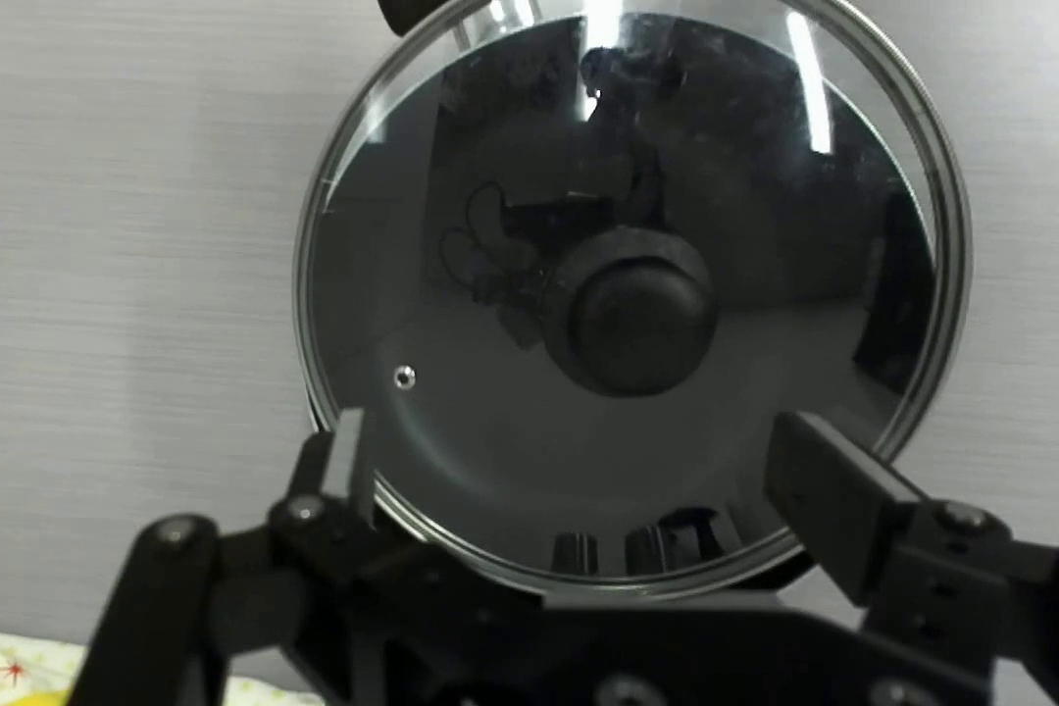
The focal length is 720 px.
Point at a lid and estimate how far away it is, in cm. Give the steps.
Pixel: (633, 253)
Endpoints: (297, 297), (965, 297)
Size in the image = 965 - 297 = 668 px
True size ~ 24.5 cm
Distance = focal length * true size / size in the image = 720 * 24.5 / 668 = 26.4 cm
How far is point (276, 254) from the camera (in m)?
0.401
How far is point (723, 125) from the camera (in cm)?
27.0
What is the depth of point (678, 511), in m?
0.297
